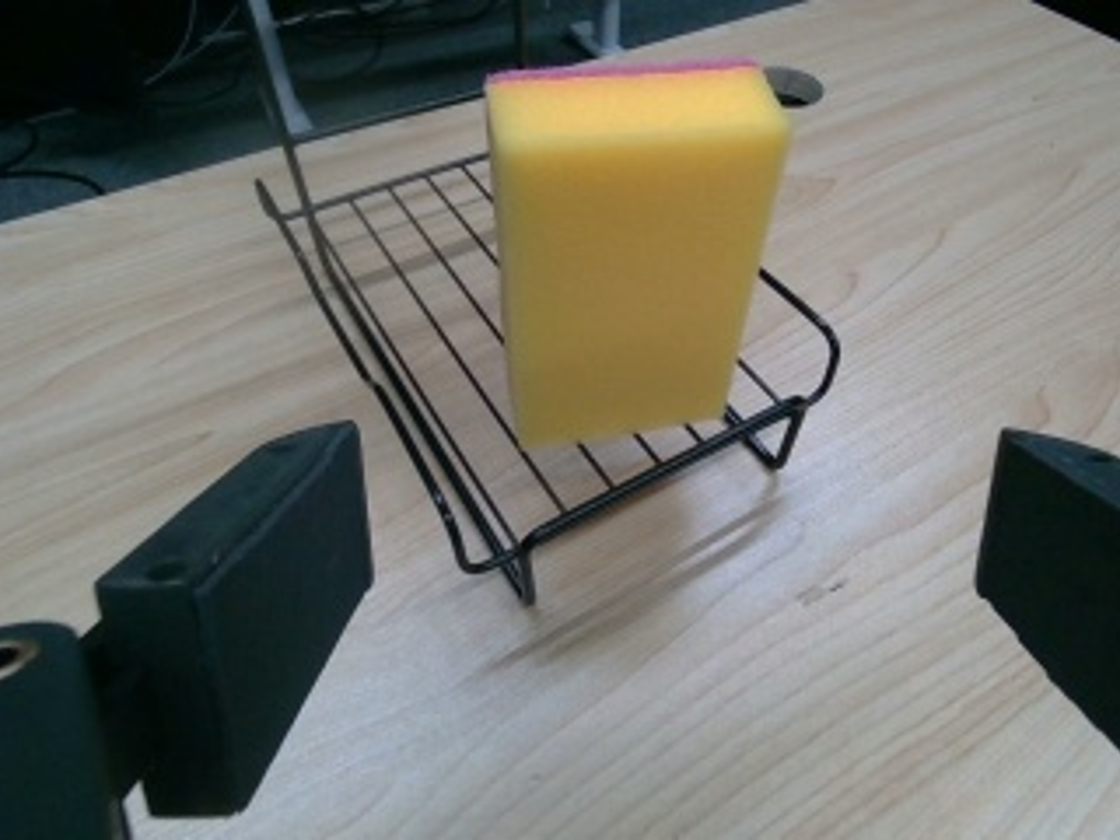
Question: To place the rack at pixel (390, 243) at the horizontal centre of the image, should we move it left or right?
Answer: right

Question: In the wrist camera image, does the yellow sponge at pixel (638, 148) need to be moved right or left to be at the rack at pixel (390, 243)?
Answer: left

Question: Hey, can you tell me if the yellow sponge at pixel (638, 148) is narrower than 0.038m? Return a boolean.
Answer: false

